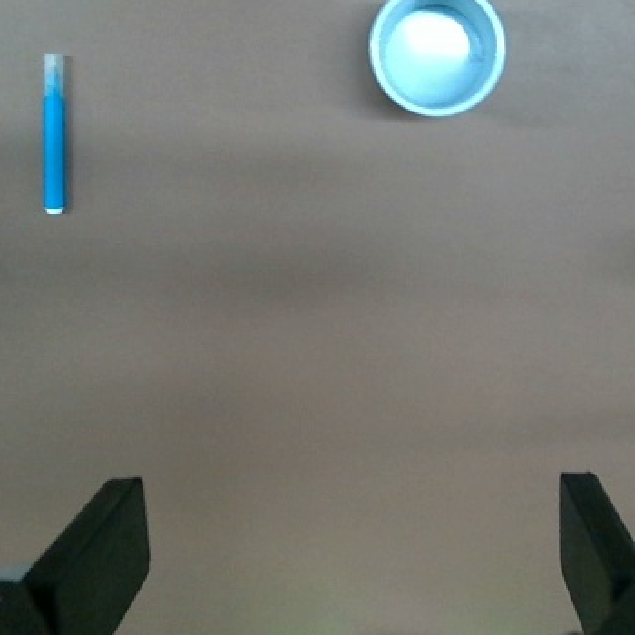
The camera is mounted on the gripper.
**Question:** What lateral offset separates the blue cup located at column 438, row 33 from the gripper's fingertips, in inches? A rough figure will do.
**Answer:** right 2 in

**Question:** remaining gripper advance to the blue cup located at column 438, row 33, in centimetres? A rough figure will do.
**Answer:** 41 cm

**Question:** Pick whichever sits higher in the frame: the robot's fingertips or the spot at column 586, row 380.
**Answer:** the spot at column 586, row 380

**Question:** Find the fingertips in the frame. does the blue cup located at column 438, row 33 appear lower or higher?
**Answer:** higher

